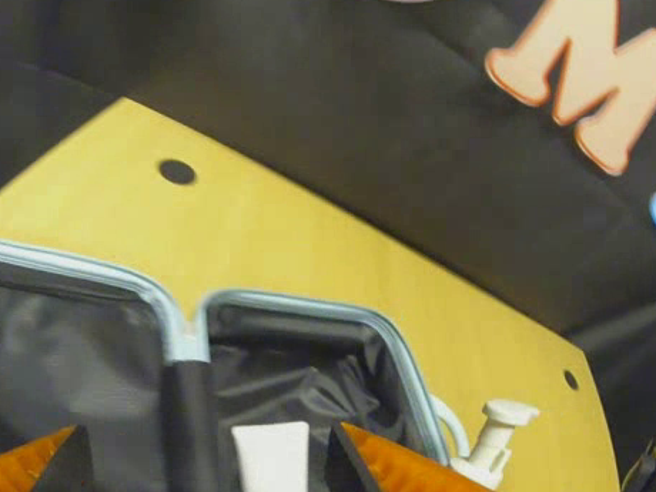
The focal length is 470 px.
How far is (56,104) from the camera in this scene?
0.589 metres

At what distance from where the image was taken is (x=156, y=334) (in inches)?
11.89

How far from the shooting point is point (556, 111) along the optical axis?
0.587 m

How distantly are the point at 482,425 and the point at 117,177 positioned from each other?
1.886 ft

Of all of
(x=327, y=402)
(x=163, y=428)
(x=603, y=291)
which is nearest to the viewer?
(x=163, y=428)

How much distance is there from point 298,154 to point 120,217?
0.978 feet

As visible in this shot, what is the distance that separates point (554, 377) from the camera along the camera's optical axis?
28.89 inches

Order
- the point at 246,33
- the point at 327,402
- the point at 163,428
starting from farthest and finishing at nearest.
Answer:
the point at 246,33 > the point at 327,402 > the point at 163,428

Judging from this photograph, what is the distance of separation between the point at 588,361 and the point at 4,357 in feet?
3.606

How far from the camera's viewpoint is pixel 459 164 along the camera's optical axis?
2.132ft

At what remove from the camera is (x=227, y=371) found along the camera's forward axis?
14.15 inches

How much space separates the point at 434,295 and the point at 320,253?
0.209 m

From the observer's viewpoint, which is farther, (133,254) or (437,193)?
(437,193)

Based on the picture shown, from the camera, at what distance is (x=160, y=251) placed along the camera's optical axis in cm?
44.0

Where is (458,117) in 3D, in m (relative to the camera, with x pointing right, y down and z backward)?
(0.191, -0.200, -0.603)

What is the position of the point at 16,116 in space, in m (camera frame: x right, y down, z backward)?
(-0.481, -0.243, -0.572)

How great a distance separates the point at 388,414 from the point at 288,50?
49.7cm

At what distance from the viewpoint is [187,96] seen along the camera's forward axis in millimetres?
595

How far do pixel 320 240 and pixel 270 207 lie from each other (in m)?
0.085

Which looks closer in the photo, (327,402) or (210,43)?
(327,402)

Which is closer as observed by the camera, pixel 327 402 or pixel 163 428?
pixel 163 428

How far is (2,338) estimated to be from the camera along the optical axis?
234 millimetres

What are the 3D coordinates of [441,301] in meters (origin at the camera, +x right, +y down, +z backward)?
(0.179, 0.095, -0.690)
